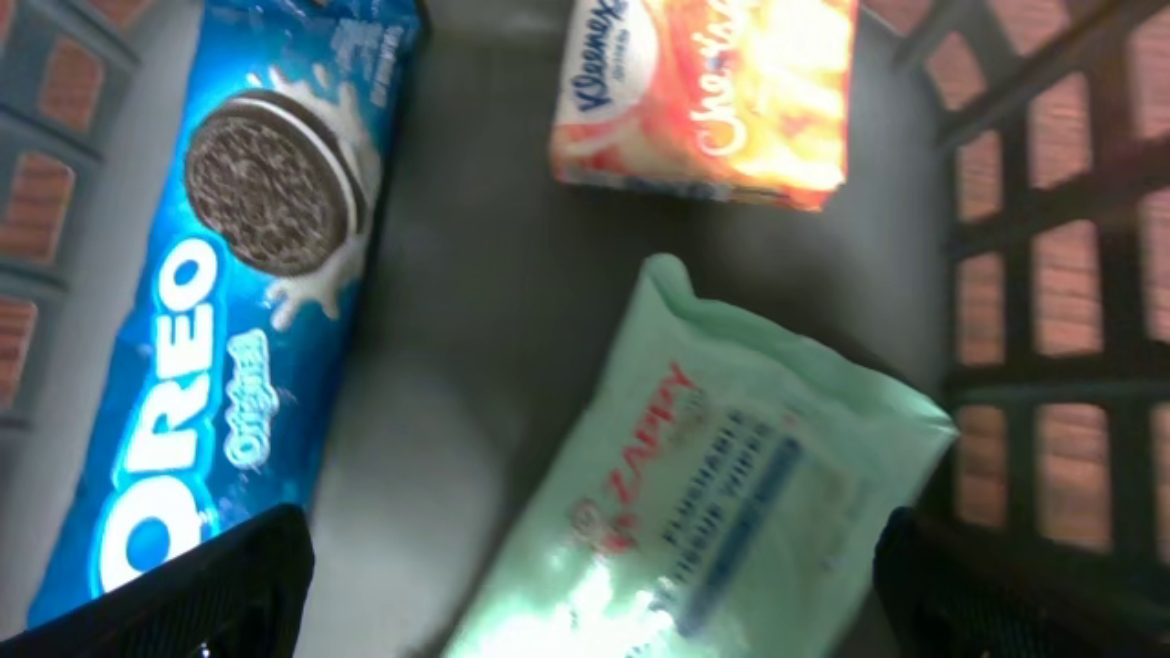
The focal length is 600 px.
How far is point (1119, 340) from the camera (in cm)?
10.6
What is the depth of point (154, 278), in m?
0.14
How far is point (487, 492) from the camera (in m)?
0.15
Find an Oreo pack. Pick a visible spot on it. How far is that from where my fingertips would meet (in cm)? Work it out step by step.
Where the fingertips would meet: at (583, 540), depth ≈ 9.5 cm
Oreo pack: at (233, 337), depth ≈ 14.2 cm
Ahead = object depth − fingertip depth = 14.2 − 9.5 = 4.7 cm
Right of the fingertips ≈ -8.5 cm
Down from the fingertips ≈ -3.2 cm
Total distance = √(ahead² + right² + down²) = √(4.7² + (-8.5)² + (-3.2)²) = 10.2 cm
